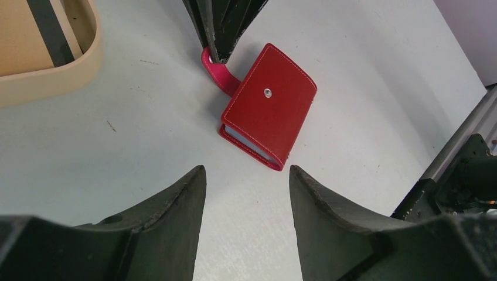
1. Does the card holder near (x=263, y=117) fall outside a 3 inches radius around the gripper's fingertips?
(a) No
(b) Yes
(b)
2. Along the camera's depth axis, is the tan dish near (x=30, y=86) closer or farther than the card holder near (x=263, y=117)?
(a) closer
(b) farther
(a)
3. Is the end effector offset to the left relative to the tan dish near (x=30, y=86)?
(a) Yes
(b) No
(b)
